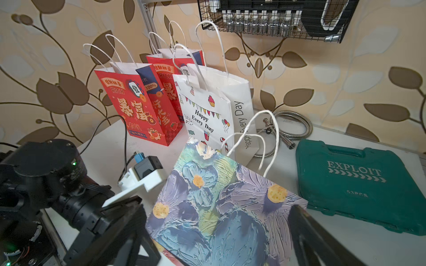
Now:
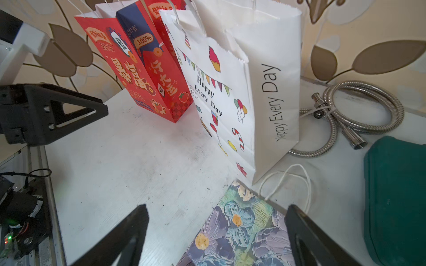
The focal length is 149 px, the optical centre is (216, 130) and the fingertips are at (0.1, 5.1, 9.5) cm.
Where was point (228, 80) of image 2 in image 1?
[219, 110]
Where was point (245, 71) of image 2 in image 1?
[229, 106]
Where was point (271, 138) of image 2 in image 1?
[243, 144]
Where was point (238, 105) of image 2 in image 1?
[224, 122]
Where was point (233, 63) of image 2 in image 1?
[223, 103]
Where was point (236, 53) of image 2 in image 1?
[223, 98]
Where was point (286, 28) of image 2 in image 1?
[243, 87]
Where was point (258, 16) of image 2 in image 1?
[230, 80]
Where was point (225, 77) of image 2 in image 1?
[217, 109]
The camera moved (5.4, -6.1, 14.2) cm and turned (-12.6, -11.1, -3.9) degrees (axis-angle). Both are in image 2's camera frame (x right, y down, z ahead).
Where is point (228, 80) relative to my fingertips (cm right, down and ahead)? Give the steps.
In image 1: (219, 110)
Lens distortion: small, but non-square pixels can throw off triangulation
Depth ≈ 16.1 cm
Right of the camera ≈ 1.3 cm
Down from the camera ≈ -5.0 cm
From the fingertips = (right, down, depth) − fingertips = (1.3, -5.0, 16.1) − (0.1, 5.1, 9.5) = (1.2, -10.1, 6.6) cm
Between the fingers? no
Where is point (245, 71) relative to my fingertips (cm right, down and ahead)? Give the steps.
In image 1: (229, 106)
Lens distortion: small, but non-square pixels can throw off triangulation
Depth ≈ 13.2 cm
Right of the camera ≈ 2.6 cm
Down from the camera ≈ -4.8 cm
From the fingertips = (right, down, depth) − fingertips = (2.6, -4.8, 13.2) − (0.1, 5.1, 9.5) = (2.5, -9.9, 3.7) cm
Between the fingers? no
